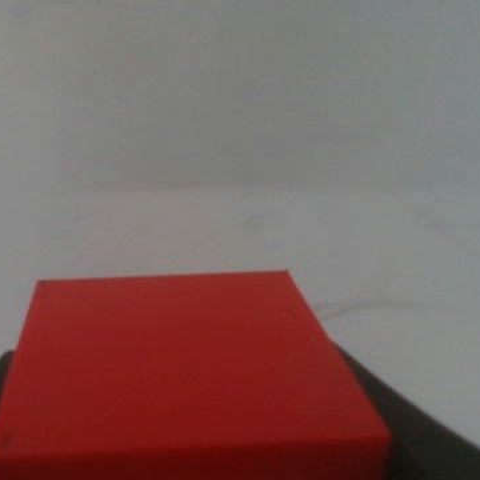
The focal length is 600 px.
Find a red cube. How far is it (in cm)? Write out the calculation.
Location: (179, 378)
Endpoints: (7, 376), (352, 376)
Size in the image = 352 - 7 = 345 px
Real size ~ 5.6 cm
Depth = focal length * real size / size in the image = 600 * 5.6 / 345 = 9.7 cm
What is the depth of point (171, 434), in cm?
8.1
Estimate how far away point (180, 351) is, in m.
0.099
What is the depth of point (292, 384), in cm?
9.4
